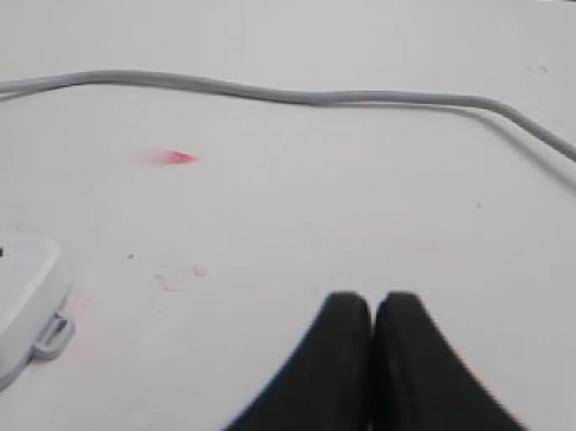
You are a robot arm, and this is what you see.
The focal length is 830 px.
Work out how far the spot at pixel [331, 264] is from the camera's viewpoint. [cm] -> ~40.8 cm.
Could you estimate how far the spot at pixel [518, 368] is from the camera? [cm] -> ~35.2 cm.
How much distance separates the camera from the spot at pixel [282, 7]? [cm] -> ~65.4 cm.
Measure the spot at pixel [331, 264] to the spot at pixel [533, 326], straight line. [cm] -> ~10.0 cm.
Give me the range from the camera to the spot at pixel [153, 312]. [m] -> ~0.385 m.
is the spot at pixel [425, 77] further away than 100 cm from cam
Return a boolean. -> False
